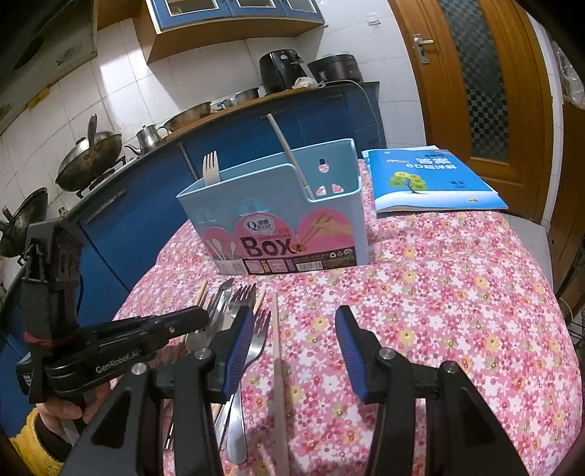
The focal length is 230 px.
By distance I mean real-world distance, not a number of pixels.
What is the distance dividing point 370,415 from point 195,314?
15.6cm

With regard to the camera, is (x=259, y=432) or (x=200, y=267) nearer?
(x=259, y=432)

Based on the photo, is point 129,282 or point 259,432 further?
point 129,282

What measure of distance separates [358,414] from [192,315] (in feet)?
0.490

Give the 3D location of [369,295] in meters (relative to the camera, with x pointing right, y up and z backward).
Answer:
(0.064, -0.034, -0.178)

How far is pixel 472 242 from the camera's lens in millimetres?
186

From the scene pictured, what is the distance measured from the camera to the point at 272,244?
8.48 inches

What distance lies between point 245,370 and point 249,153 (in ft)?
2.333

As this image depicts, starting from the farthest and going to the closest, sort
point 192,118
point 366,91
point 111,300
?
point 366,91, point 192,118, point 111,300

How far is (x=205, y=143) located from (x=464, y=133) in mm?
1242

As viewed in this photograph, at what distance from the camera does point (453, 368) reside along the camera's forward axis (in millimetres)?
61

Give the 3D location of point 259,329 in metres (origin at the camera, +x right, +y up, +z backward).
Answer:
(-0.029, -0.064, -0.186)

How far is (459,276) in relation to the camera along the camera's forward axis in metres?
0.157

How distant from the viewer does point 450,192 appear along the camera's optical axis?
9.63 inches

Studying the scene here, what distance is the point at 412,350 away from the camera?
12.9 cm

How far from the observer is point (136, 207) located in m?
0.510

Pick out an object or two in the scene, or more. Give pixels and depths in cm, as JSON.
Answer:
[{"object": "pale fork", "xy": [210, 168], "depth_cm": 25.0}, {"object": "knife", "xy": [221, 304], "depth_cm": 22.6}, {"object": "chopstick", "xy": [277, 352], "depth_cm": 16.3}, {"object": "stick", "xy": [289, 154], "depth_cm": 21.3}, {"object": "blue booklet", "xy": [431, 179], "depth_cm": 28.3}, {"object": "flowery tablecloth", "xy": [439, 293], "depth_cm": 15.4}]

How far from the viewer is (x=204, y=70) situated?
2.768 feet
